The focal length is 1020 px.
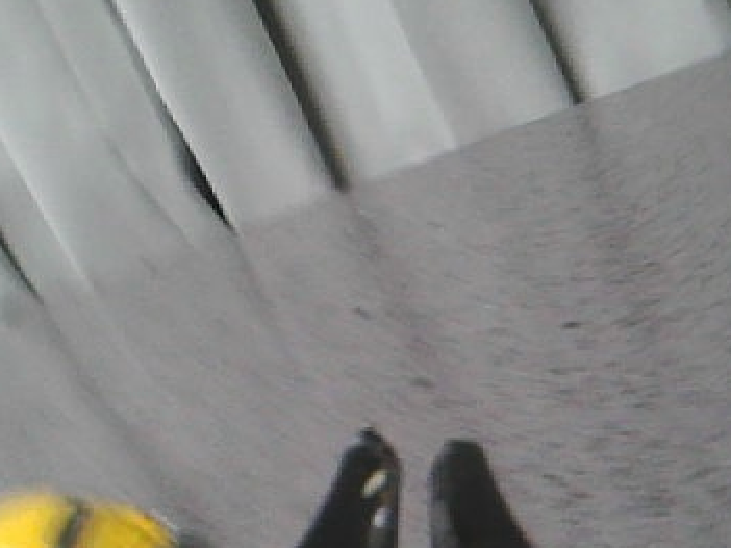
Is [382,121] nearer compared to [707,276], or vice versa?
[707,276]

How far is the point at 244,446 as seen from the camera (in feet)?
1.313

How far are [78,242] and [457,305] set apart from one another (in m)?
0.356

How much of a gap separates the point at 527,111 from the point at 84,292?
0.320 metres

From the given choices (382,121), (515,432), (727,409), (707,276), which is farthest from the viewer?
(382,121)

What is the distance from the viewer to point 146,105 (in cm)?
64.5

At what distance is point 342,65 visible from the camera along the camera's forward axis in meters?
0.641

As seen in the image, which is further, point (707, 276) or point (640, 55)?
point (640, 55)

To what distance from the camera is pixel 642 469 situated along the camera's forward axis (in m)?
0.283

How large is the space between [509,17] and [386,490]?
0.538 m

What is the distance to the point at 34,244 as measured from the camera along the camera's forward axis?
72.6cm

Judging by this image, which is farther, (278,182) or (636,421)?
(278,182)

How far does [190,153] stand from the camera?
66.4 centimetres

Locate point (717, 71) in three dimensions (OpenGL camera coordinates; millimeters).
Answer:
(199, 114, -568)

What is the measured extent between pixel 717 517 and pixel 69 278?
1.842ft

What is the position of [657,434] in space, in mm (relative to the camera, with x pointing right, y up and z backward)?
(84, -46, -294)

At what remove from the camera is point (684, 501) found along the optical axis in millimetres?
264

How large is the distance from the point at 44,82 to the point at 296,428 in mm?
344

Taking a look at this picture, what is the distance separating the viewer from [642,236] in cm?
41.6

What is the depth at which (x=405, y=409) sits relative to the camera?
0.371 m

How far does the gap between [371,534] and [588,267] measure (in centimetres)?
33.2

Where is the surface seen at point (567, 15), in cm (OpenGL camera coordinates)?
(12.2, 15.5, -60.6)

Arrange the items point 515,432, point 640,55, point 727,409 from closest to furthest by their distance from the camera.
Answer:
1. point 727,409
2. point 515,432
3. point 640,55
